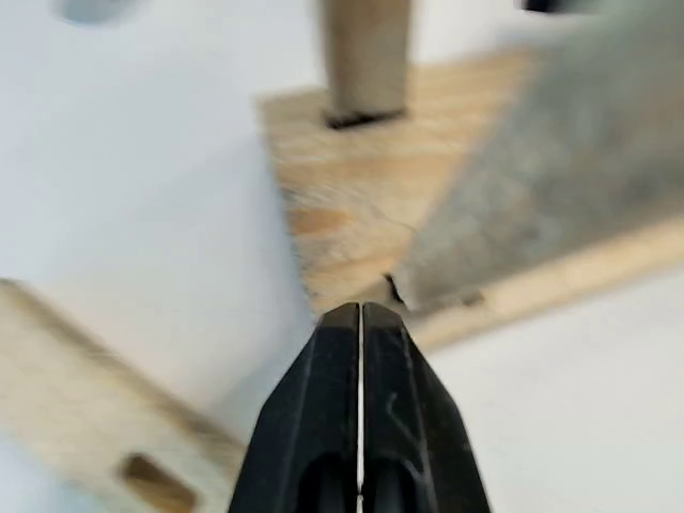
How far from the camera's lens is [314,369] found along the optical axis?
0.066 meters

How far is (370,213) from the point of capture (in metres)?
0.124

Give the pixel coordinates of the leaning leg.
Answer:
(557, 181)

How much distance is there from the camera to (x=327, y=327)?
7.6cm

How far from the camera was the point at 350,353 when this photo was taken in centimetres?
6.9

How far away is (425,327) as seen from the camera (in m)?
0.122

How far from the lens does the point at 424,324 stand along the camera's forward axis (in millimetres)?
121

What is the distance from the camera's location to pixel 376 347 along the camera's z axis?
70mm
